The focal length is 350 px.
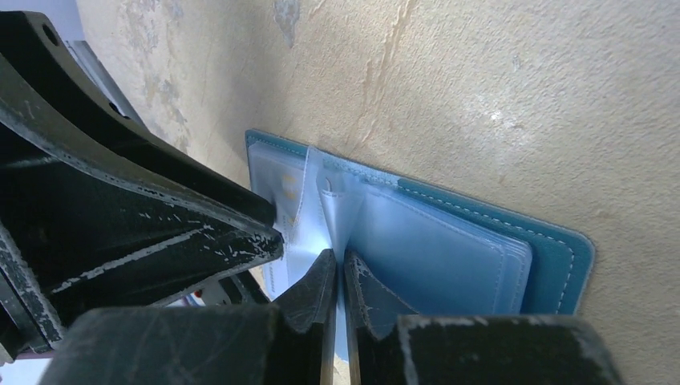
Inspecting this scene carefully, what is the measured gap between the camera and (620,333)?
0.09 metres

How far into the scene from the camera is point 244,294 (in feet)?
0.88

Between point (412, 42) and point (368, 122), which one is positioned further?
point (368, 122)

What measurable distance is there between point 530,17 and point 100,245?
0.14m

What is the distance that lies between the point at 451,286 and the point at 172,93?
0.767 feet

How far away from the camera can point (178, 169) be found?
14.7cm

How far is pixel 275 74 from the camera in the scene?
6.01 inches

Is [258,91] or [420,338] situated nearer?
[420,338]

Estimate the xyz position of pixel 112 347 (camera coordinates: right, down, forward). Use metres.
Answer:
(-0.021, 0.013, 0.031)

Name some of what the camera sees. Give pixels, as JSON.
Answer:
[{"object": "clear sleeve", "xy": [317, 196]}]

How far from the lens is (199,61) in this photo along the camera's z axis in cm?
20.1

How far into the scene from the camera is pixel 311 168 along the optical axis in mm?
148

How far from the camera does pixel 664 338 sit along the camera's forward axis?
7.9 centimetres

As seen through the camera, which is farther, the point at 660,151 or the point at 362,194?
the point at 362,194

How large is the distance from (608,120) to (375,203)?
0.239 feet

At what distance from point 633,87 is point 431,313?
0.281ft

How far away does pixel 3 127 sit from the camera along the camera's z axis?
0.09m

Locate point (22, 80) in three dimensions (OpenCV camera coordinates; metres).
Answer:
(-0.090, -0.032, 0.095)
